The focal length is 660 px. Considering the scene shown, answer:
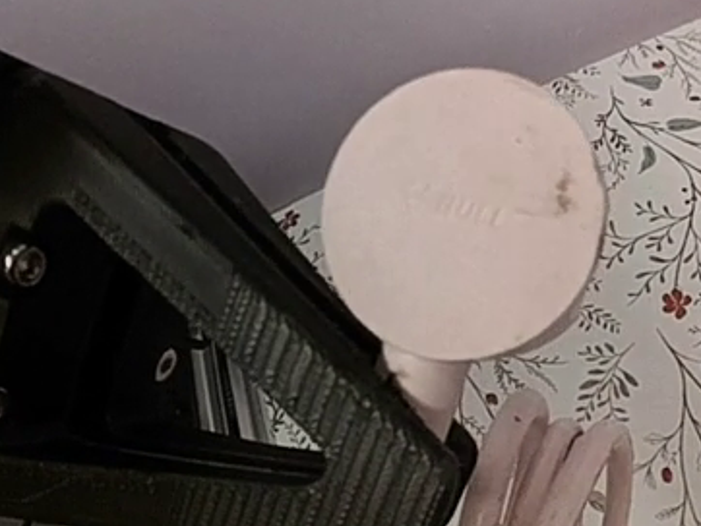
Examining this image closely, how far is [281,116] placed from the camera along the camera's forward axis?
53.6cm

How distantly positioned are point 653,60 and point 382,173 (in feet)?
1.604

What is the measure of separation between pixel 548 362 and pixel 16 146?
1.056 ft

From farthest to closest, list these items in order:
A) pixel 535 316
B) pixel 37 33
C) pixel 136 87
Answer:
1. pixel 136 87
2. pixel 37 33
3. pixel 535 316

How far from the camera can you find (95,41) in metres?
0.454

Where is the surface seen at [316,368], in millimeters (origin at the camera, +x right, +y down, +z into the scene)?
(-4, 12, 75)

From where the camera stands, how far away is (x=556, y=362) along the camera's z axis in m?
0.351

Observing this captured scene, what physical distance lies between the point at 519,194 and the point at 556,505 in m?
0.058

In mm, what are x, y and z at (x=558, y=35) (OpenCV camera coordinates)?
(181, -201, 539)

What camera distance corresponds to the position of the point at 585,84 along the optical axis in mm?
486

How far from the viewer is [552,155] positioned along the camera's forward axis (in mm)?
72

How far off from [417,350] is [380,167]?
0.87 inches

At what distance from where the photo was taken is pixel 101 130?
0.079 meters

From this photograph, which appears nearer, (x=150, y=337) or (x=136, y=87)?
(x=150, y=337)

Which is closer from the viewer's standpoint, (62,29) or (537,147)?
(537,147)

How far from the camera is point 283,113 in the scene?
53.4cm

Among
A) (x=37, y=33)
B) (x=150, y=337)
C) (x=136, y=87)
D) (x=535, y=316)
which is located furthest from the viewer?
(x=136, y=87)

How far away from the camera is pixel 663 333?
33.5 centimetres

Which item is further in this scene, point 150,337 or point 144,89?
point 144,89

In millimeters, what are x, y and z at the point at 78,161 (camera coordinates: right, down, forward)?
(-34, -13, 78)

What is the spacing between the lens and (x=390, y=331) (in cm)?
7.7

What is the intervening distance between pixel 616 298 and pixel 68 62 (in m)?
0.421

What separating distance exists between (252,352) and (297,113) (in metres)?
0.481
